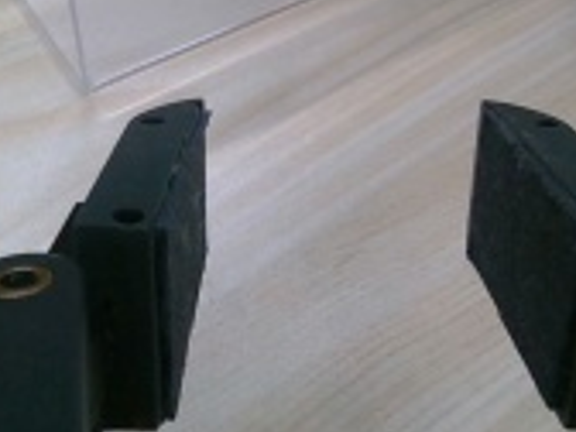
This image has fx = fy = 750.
Which of the surface at (x=378, y=162) and the surface at (x=574, y=221) is the camera farther from? The surface at (x=378, y=162)
Compared with the surface at (x=231, y=77), is the surface at (x=533, y=289) closer to the camera? Yes
Need depth of the surface at (x=238, y=272) from the camera. 6.4 inches
how about the surface at (x=279, y=77), is it farther than 3.2 inches from the camera Yes
What is the depth value of the surface at (x=80, y=186)? 6.6 inches
Any idea how far the surface at (x=238, y=272) is from the surface at (x=80, y=186)? 1.6 inches
